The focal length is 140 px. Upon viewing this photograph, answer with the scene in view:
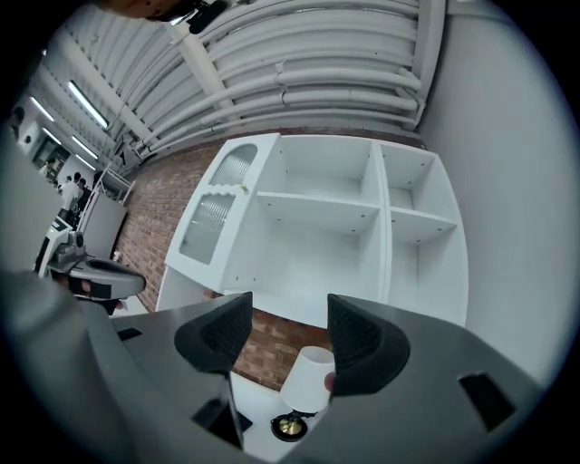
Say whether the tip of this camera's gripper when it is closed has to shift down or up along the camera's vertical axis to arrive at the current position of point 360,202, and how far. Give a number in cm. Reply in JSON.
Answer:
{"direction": "up", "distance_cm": 13.1}

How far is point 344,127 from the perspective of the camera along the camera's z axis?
0.950 meters

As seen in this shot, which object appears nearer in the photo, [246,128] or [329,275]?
[329,275]

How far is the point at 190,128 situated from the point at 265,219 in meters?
1.640

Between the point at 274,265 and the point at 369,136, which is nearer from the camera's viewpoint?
the point at 274,265

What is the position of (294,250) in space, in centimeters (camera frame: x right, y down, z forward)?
(1.8, 9.0, 59.1)

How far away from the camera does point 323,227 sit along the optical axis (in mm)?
552

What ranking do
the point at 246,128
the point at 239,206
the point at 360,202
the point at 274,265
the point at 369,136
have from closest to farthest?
the point at 360,202
the point at 239,206
the point at 274,265
the point at 369,136
the point at 246,128

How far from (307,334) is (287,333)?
88 mm

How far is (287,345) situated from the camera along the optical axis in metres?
0.503

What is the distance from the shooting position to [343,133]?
918mm

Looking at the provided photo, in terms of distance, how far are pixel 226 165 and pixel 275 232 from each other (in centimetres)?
37.3

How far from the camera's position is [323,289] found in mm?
511

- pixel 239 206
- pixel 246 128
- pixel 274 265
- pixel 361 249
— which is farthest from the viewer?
pixel 246 128

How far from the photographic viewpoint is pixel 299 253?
0.583 metres

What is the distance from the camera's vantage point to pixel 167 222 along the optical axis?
973 mm

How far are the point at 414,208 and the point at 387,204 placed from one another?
39.1cm

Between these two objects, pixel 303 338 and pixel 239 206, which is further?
pixel 303 338

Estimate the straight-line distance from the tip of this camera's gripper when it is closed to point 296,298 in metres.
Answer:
0.469

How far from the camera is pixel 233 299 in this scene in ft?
0.246

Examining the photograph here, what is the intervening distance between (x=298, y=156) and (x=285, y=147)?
78 mm

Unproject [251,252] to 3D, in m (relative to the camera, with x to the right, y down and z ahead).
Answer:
(-0.136, 0.080, 0.472)

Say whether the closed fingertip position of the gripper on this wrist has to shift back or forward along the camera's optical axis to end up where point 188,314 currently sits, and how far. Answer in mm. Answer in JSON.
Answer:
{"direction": "back", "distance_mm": 60}

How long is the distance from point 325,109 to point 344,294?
1.246 metres

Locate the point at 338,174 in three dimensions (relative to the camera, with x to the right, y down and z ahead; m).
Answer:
(0.248, -0.284, 0.652)

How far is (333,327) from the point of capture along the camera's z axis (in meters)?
0.087

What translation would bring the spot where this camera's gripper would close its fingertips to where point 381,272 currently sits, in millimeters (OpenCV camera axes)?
(227, 48, 178)
